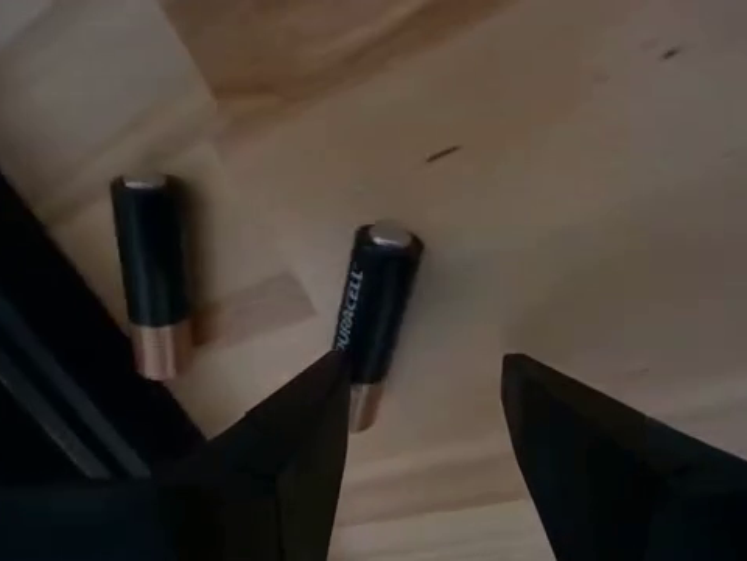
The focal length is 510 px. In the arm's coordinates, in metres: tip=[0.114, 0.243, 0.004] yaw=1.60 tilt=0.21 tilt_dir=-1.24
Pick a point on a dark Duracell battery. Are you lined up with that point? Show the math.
Dark Duracell battery: pixel (386, 251)
Going straight down, the gripper lands at: (429, 354)
Offset right in the image ≈ -0.008 m
Offset up in the image ≈ 0.027 m
Image right, in the arm's axes = (cos(yaw), sin(yaw)) = (cos(1.60), sin(1.60)) = (-0.029, 1.000)
Image up, in the arm's axes = (-sin(yaw), cos(yaw)) = (-1.000, -0.029)
Move = offset right × image right + offset up × image up = -0.008 × (-0.029, 1.000) + 0.027 × (-1.000, -0.029) = (-0.027, -0.009) m
Goal = tip + move = (0.114, 0.243) + (-0.027, -0.009) = (0.087, 0.234) m
Distance to move = √((-0.027)² + (-0.009)²) = 0.028 m
Lined up (within 0.02 m)? 0.028 ≥ 0.02, so no
